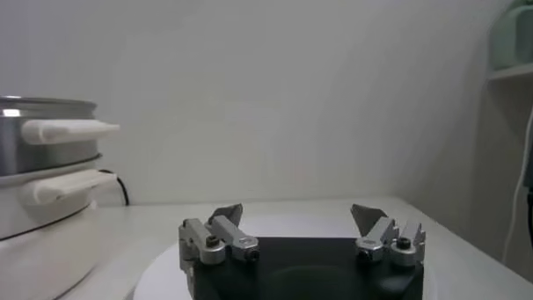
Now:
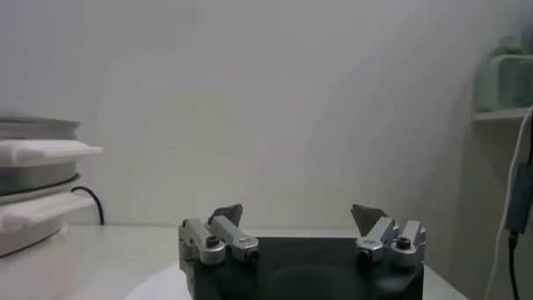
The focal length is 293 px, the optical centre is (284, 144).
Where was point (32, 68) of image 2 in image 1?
[46, 58]
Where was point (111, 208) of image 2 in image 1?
[134, 188]
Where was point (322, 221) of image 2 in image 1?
[337, 190]
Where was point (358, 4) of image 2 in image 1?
out of view
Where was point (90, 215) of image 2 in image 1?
[116, 196]
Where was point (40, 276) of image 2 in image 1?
[78, 245]
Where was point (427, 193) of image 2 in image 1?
[442, 157]
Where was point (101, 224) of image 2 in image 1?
[126, 205]
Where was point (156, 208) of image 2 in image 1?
[176, 185]
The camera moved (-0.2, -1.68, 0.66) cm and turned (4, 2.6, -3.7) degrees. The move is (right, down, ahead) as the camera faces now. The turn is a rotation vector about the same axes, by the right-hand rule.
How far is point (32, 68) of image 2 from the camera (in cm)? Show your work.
Match in image 1: (46, 58)
Lens distortion: small
Without the rotation = (46, 58) rotated by (-4, -2.6, 3.7) degrees = (34, 61)
Parallax in y = 61 − 68 = -7 px, too small to triangulate
Depth by eye ≈ 63.0 cm
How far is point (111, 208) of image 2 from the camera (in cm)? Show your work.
Match in image 1: (134, 188)
Lens distortion: small
Without the rotation = (134, 188) rotated by (-4, -2.6, 3.7) degrees = (112, 200)
Parallax in y = 200 − 208 = -8 px, too small to triangulate
Depth by eye ≈ 64.2 cm
